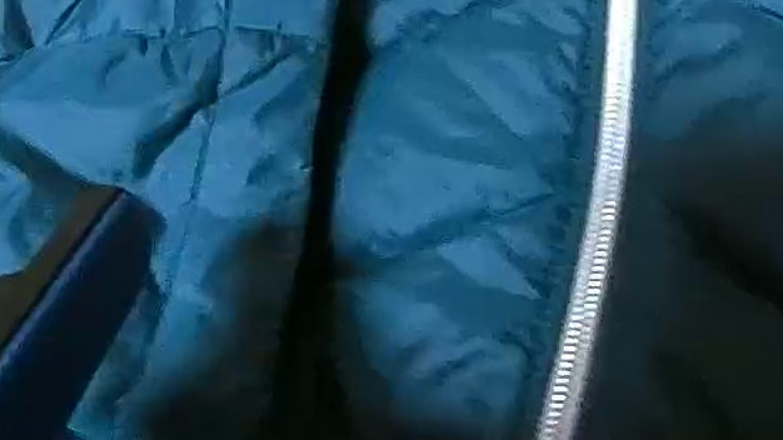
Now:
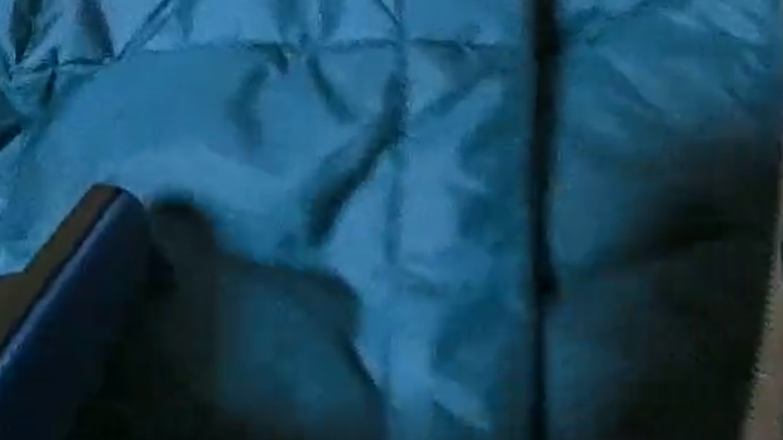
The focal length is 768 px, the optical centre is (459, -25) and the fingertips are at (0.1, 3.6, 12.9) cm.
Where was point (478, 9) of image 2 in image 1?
[290, 7]
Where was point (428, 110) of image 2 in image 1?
[238, 82]
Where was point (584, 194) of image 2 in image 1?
[415, 175]
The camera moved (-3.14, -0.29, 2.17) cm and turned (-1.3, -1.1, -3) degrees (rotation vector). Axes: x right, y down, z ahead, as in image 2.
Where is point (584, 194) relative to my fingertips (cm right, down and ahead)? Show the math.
Same point in image 1: (415, 175)
Lens distortion: small
Corrected for the turn = (415, 175) rotated by (1.3, 1.1, 3) degrees = (420, 154)
Shift in x = 420 − 584 = -164 px
Pixels from centre = 420 − 459 = -39 px
Depth = (focal length × move right − pixels from centre × move ahead) ÷ shift = (768 × (-3.14) − (-39) × 2.17) ÷ (-164) = (-2411.52 − (-84.63)) ÷ (-164) = -2326.89 ÷ (-164) = 14.2 cm
Right of the camera ≈ 2.4 cm
Down from the camera ≈ 4.2 cm
Offset = (right, down, depth) − fingertips = (2.4, 4.2, 14.2) − (0.1, 3.6, 12.9) = (2.3, 0.6, 1.3) cm
Would closing now pinch that exact spot? maybe
